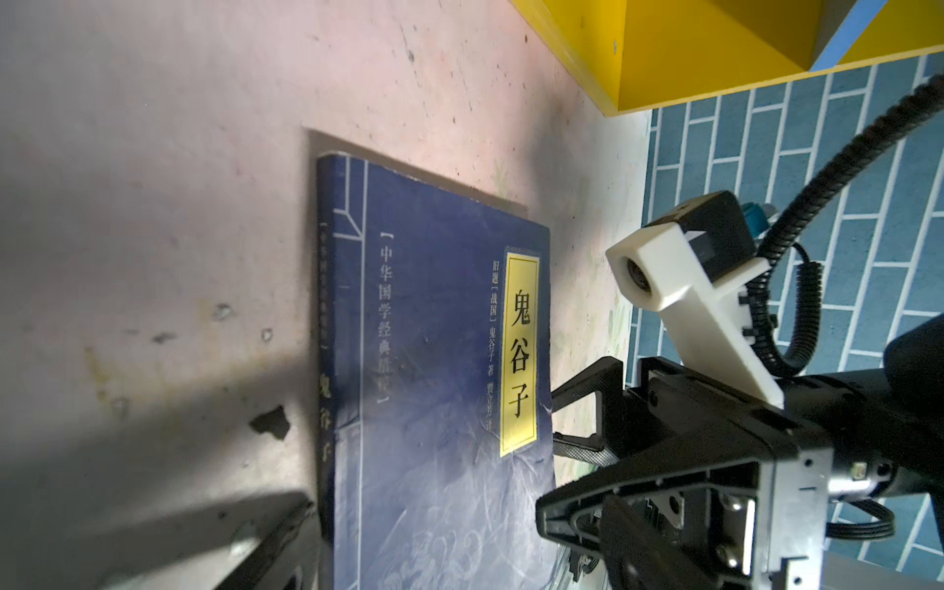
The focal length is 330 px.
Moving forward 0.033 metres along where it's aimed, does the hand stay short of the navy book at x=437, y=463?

no

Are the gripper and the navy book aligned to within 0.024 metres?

yes

